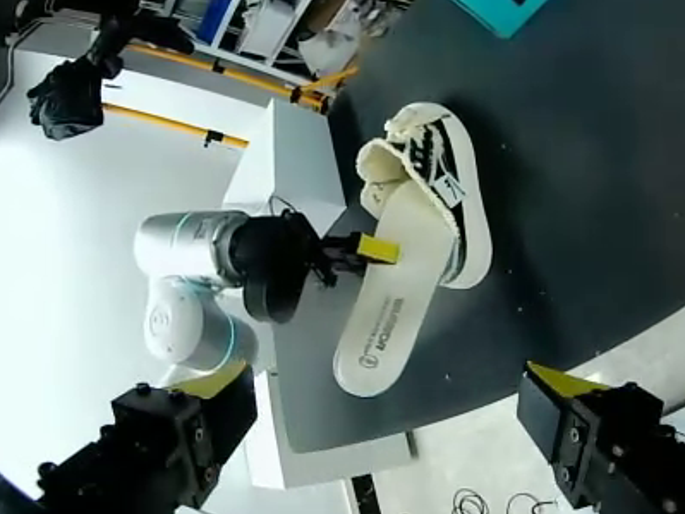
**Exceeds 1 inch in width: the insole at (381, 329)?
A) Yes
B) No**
A

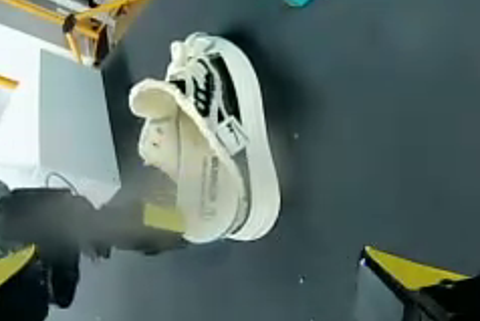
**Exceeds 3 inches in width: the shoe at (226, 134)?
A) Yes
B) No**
A

